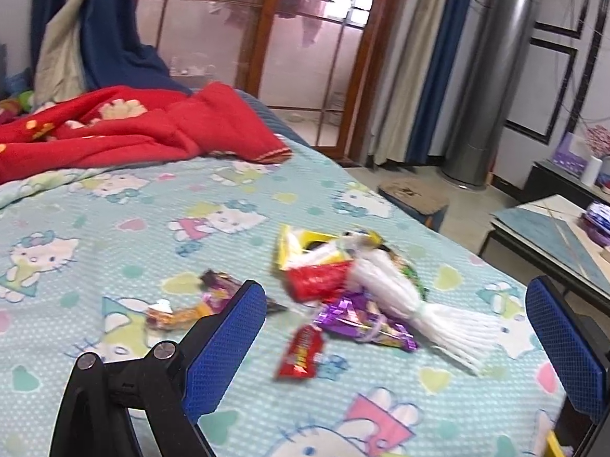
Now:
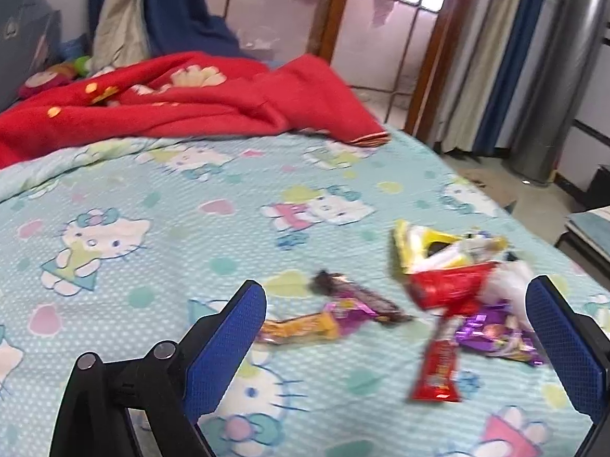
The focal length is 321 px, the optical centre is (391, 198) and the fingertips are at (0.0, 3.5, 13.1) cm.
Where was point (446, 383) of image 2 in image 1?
[305, 363]
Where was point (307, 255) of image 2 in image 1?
[200, 260]
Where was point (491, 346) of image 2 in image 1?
[356, 331]
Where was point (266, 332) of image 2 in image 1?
[159, 321]
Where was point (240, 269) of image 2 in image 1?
[146, 273]
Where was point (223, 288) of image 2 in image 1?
[131, 289]
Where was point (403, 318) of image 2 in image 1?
[275, 307]
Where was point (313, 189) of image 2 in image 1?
[214, 204]
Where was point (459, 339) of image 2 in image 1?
[321, 325]
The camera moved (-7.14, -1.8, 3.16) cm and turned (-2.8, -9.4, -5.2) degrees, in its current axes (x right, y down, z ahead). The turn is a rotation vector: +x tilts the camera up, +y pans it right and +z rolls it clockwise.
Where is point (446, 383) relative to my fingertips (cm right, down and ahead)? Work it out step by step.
Match in image 1: (305, 363)
Lens distortion: too large to triangulate
Depth ≈ 17.6 cm
Right of the camera ≈ 3.4 cm
Down from the camera ≈ 11.7 cm
From the fingertips = (right, down, depth) − fingertips = (3.4, 11.7, 17.6) − (0.0, 3.5, 13.1) = (3.4, 8.2, 4.5) cm
Between the fingers? no
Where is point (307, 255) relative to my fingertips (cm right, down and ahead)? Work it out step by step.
Match in image 1: (200, 260)
Lens distortion: too large to triangulate
Depth ≈ 26.8 cm
Right of the camera ≈ -7.3 cm
Down from the camera ≈ 5.0 cm
From the fingertips = (right, down, depth) − fingertips = (-7.3, 5.0, 26.8) − (0.0, 3.5, 13.1) = (-7.3, 1.5, 13.7) cm
Between the fingers? no
